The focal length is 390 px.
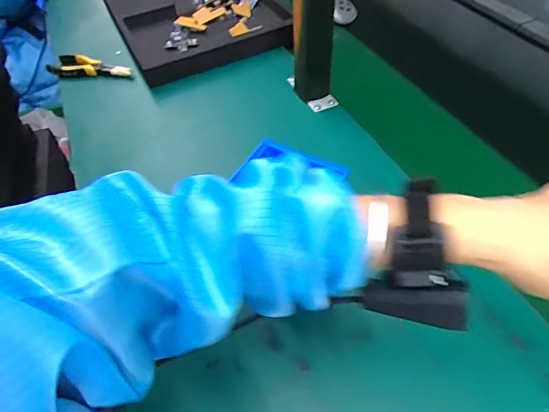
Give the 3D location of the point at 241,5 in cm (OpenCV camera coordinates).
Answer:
(-6.6, -40.2, 79.2)

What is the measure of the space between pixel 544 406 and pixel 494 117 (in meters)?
1.001

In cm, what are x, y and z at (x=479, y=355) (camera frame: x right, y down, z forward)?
(17.7, 12.9, 33.9)

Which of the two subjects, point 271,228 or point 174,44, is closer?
point 271,228

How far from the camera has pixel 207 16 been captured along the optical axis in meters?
0.757

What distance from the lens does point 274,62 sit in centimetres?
66.4

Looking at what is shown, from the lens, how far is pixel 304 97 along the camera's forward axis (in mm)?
599

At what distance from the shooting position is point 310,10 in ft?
1.711

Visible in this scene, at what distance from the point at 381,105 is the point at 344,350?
54.9cm

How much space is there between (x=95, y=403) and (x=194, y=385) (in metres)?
0.136

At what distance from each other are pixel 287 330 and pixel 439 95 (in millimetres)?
948

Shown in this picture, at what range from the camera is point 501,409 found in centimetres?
31.9

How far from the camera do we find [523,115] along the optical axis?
3.684 ft

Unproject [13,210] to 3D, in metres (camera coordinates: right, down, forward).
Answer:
(-0.151, 0.002, 0.226)

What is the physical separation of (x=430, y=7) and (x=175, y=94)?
0.611 m

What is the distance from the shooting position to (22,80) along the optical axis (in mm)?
882

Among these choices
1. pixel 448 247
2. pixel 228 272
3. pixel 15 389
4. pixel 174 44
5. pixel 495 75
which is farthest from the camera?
pixel 495 75

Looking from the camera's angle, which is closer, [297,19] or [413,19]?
[297,19]

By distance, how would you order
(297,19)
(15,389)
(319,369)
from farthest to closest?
(297,19) > (319,369) > (15,389)

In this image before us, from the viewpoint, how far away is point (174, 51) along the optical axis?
2.252ft

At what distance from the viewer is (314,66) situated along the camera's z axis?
57.7cm

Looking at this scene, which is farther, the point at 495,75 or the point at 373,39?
the point at 495,75

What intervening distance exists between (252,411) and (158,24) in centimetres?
70.8
